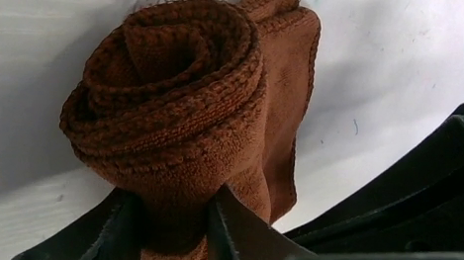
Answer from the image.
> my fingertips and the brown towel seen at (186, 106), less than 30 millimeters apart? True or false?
False
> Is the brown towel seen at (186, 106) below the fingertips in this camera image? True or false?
False
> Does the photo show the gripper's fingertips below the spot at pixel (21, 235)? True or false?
False
